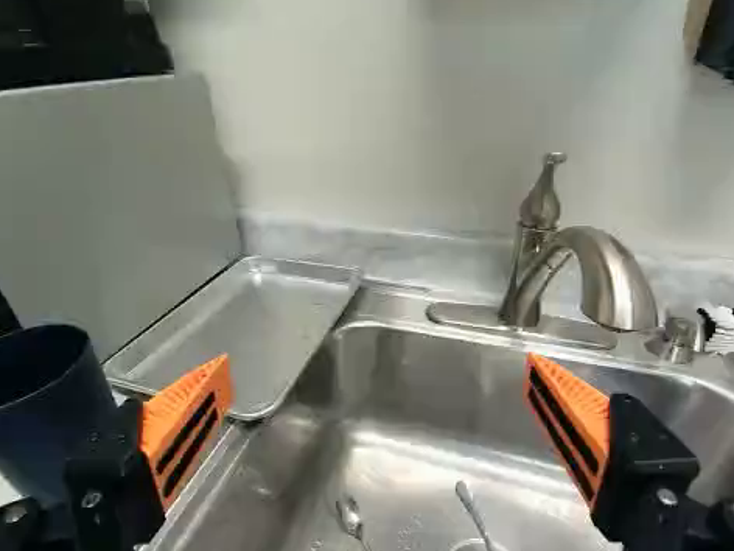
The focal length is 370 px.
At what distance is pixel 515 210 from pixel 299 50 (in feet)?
1.317

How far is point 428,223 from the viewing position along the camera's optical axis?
0.620 meters

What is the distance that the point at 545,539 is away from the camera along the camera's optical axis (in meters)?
0.483

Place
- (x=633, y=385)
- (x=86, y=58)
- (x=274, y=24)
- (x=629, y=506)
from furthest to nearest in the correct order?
1. (x=274, y=24)
2. (x=633, y=385)
3. (x=86, y=58)
4. (x=629, y=506)

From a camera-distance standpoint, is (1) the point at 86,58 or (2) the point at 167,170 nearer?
(1) the point at 86,58

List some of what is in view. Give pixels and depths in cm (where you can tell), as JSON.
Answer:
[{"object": "sink", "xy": [400, 459], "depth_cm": 58.0}, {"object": "dark cup", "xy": [27, 396]}, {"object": "metal tray", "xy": [249, 326], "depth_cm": 55.1}]

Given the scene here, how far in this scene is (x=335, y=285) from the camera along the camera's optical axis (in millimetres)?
638

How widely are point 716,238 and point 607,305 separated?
39.9 cm

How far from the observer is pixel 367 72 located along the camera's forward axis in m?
0.537

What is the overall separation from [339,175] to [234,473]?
1.492ft

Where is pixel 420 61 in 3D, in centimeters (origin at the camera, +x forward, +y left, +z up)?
(51.1, -7.4, 29.4)

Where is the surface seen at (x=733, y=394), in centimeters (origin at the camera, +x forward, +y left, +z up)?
(42.3, -43.6, -14.2)

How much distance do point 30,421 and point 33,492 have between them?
7.9cm

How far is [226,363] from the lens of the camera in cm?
18.0

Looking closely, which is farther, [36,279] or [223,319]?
[223,319]

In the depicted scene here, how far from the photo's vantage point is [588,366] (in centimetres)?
48.3

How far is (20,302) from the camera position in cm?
35.3

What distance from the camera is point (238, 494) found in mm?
366
